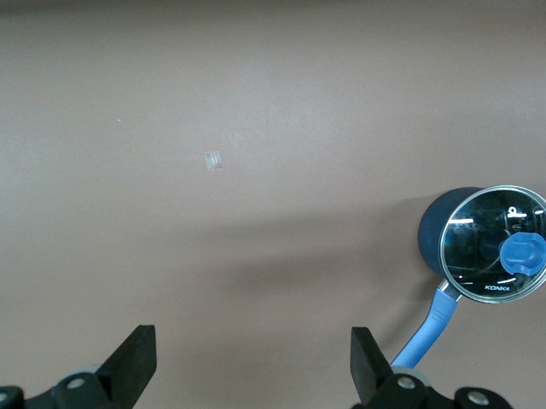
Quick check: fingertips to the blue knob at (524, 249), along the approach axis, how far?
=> Around 25.5 centimetres to go.
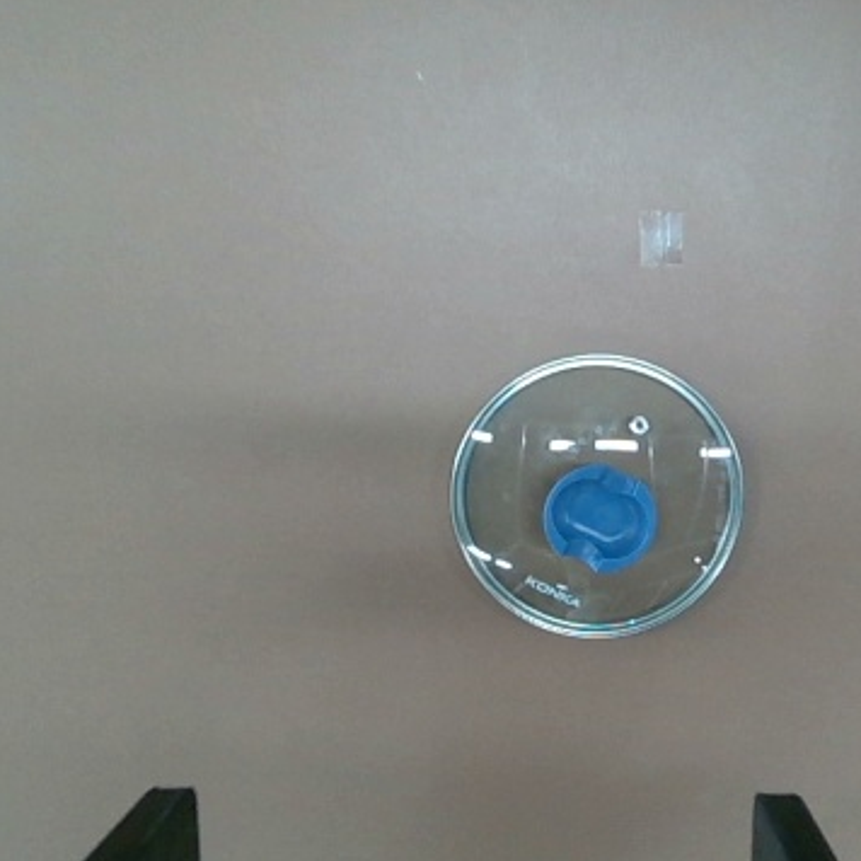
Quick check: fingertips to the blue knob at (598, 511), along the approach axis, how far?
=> Around 34.5 centimetres to go.
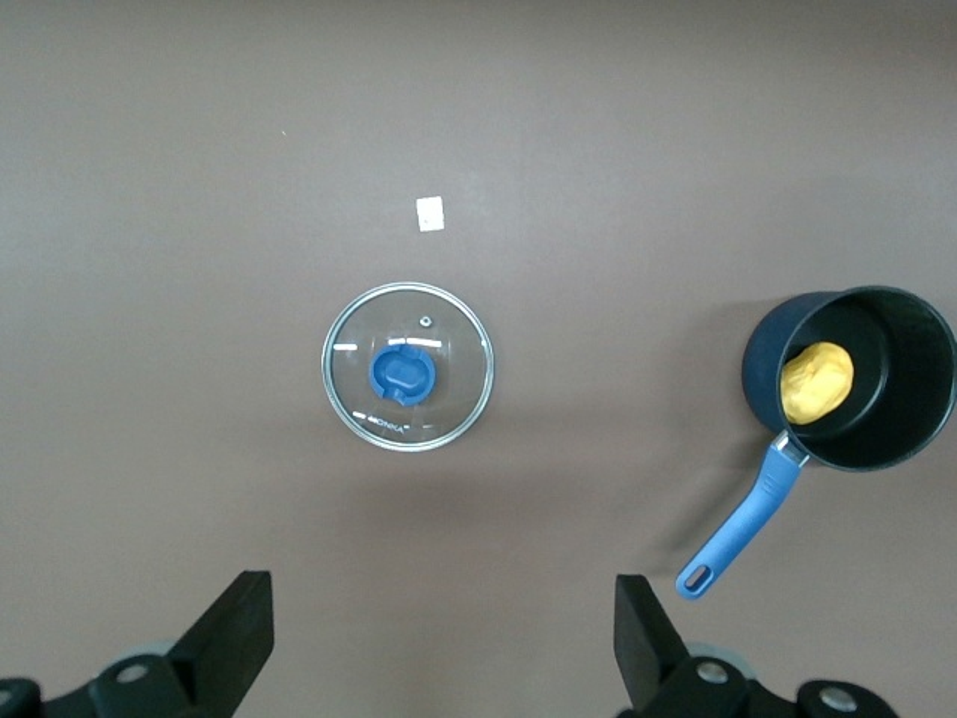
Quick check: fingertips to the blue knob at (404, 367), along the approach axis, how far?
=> Around 37.5 centimetres to go.
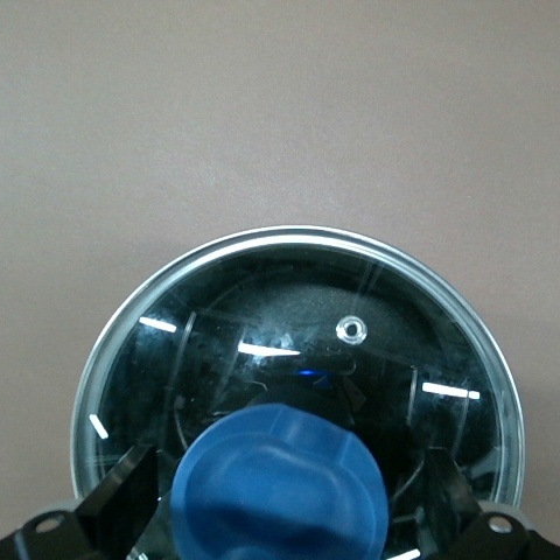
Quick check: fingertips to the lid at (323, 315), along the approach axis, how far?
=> Around 4.5 centimetres to go.
